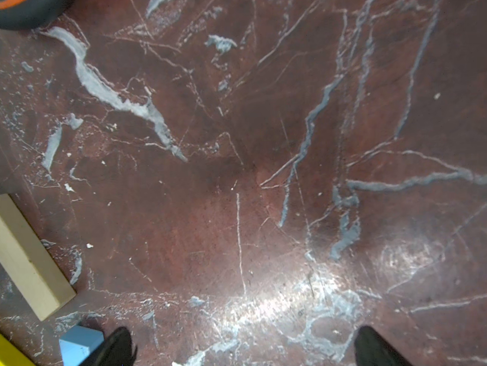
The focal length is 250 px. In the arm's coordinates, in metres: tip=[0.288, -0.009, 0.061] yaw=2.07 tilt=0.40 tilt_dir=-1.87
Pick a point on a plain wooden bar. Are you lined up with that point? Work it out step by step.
Plain wooden bar: at (3, 227)
Where the gripper would land: (270, 272)
Error right in the picture ≈ -0.194 m
Error up in the picture ≈ 0.010 m
Picture right, in the arm's axes = (cos(yaw), sin(yaw)) = (cos(2.07), sin(2.07)) = (-0.479, 0.878)
Picture up, in the arm's axes = (-sin(yaw), cos(yaw)) = (-0.878, -0.479)
Move = error right * picture right + error up * picture up = -0.194 * (-0.479, 0.878) + 0.010 * (-0.878, -0.479) = (0.084, -0.175) m
Target = tip + move = (0.288, -0.009) + (0.084, -0.175) = (0.372, -0.184) m
Length of the move = sqrt(0.084^2 + (-0.175)^2) = 0.194 m
Lined up (within 0.02 m)? 0.194 >= 0.02, so no
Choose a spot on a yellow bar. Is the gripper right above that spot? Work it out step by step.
Yellow bar: at (5, 365)
Where the gripper would land: (270, 272)
Error right in the picture ≈ -0.230 m
Error up in the picture ≈ -0.112 m
Picture right, in the arm's axes = (cos(yaw), sin(yaw)) = (cos(2.07), sin(2.07)) = (-0.479, 0.878)
Picture up, in the arm's axes = (-sin(yaw), cos(yaw)) = (-0.878, -0.479)
Move = error right * picture right + error up * picture up = -0.230 * (-0.479, 0.878) + (-0.112) * (-0.878, -0.479) = (0.209, -0.148) m
Target = tip + move = (0.288, -0.009) + (0.209, -0.148) = (0.497, -0.157) m
Length of the move = sqrt(0.209^2 + (-0.148)^2) = 0.256 m
Lined up (within 0.02 m)? 0.256 >= 0.02, so no
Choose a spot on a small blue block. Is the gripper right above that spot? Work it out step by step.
Small blue block: at (81, 340)
Where the gripper would land: (270, 272)
Error right in the picture ≈ -0.140 m
Error up in the picture ≈ -0.068 m
Picture right, in the arm's axes = (cos(yaw), sin(yaw)) = (cos(2.07), sin(2.07)) = (-0.479, 0.878)
Picture up, in the arm's axes = (-sin(yaw), cos(yaw)) = (-0.878, -0.479)
Move = error right * picture right + error up * picture up = -0.140 * (-0.479, 0.878) + (-0.068) * (-0.878, -0.479) = (0.127, -0.090) m
Target = tip + move = (0.288, -0.009) + (0.127, -0.090) = (0.415, -0.099) m
Length of the move = sqrt(0.127^2 + (-0.090)^2) = 0.156 m
Lined up (within 0.02 m)? 0.156 >= 0.02, so no
